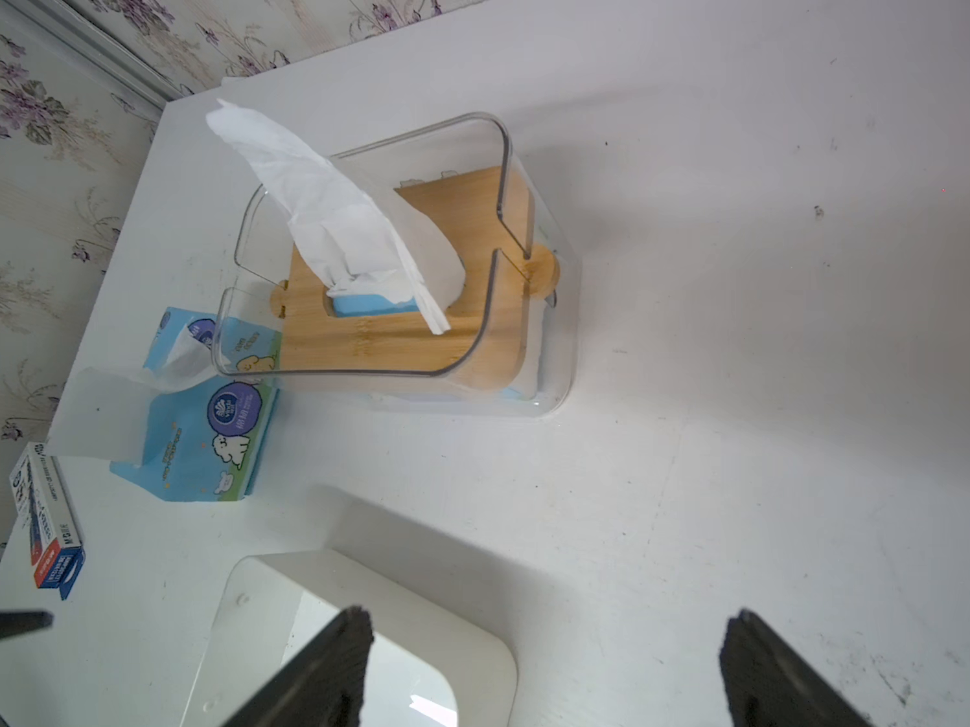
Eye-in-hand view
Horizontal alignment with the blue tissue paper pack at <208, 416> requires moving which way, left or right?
Measured against the claw, the blue tissue paper pack at <208, 416> lies left.

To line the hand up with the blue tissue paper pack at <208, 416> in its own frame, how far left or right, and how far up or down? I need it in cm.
To line the gripper up with the blue tissue paper pack at <208, 416> in its own frame, it should move 25.1cm to the left and 7.9cm down.

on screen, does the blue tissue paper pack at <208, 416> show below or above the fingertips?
The blue tissue paper pack at <208, 416> appears above the fingertips in the shot.

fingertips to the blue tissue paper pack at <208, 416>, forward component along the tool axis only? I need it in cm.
The approach-axis offset between the TCP and the blue tissue paper pack at <208, 416> is 22.1cm.

